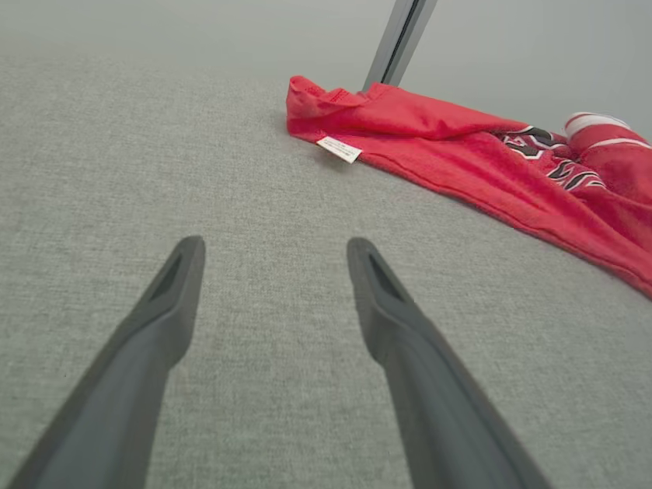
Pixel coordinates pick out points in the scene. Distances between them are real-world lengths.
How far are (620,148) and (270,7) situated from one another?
511 millimetres

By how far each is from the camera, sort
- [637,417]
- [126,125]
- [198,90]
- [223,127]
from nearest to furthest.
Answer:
[637,417]
[126,125]
[223,127]
[198,90]

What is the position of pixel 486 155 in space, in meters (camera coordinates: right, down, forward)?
(0.119, -0.066, 0.293)

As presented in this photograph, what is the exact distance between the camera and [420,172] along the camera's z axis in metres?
0.26

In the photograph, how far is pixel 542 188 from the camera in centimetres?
27.4

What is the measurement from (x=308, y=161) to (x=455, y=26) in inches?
21.96

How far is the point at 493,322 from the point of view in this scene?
19.3cm

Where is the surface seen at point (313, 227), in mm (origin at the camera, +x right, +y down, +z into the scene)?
(-7, -9, 201)

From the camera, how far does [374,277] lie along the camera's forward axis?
9.0 cm

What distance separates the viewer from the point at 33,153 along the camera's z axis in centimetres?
18.2

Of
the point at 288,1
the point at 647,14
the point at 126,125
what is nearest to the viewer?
the point at 126,125

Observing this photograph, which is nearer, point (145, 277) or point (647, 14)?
point (145, 277)

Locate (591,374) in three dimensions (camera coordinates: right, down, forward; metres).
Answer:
(0.124, 0.061, 0.191)

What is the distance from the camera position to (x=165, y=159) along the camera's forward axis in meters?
0.21

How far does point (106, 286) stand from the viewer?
144mm

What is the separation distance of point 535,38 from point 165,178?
2.404ft

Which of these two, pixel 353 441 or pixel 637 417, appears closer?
pixel 353 441

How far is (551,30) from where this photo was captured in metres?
0.67

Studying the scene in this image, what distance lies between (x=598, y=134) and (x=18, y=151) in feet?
1.32

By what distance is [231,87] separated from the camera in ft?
1.01

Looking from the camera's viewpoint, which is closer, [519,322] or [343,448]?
[343,448]

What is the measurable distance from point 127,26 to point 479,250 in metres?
0.63

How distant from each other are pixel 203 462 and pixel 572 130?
36.5cm
